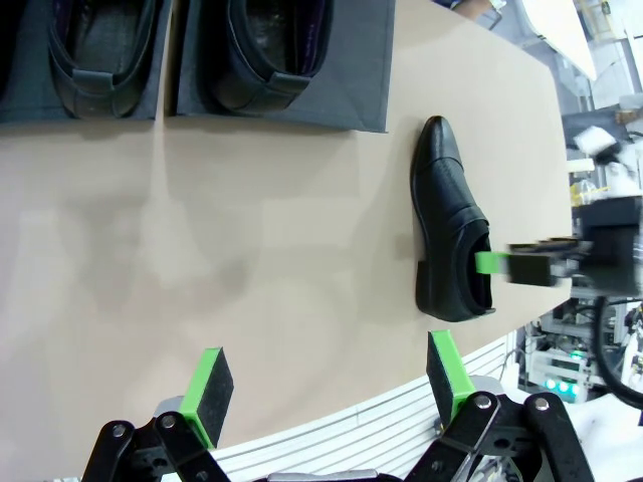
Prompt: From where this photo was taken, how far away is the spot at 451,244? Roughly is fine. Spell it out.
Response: Forty-one centimetres

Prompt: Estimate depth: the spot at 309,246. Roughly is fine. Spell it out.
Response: Forty centimetres

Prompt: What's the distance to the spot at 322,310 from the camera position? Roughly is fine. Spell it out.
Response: Forty-one centimetres

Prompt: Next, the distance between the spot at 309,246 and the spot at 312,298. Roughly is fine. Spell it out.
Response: Six centimetres

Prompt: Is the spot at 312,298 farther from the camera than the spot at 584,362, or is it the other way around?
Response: The spot at 584,362

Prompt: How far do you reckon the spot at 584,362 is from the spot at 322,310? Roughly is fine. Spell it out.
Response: Two hundred sixty-two centimetres

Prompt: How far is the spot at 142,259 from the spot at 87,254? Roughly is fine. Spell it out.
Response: Five centimetres

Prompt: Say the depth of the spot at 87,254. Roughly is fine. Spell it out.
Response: Twenty-eight centimetres

